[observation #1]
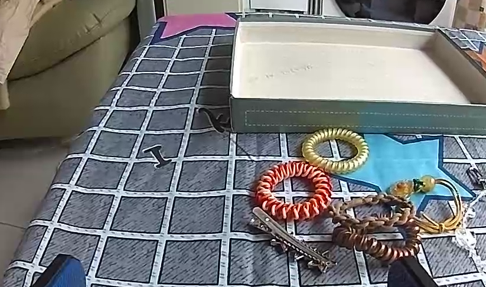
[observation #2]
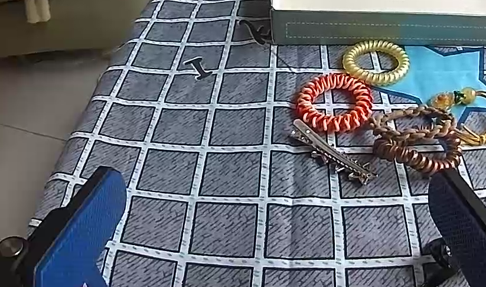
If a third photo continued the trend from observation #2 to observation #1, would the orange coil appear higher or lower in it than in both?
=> lower
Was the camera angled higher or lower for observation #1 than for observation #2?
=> higher
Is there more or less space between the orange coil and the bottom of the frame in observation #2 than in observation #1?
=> more
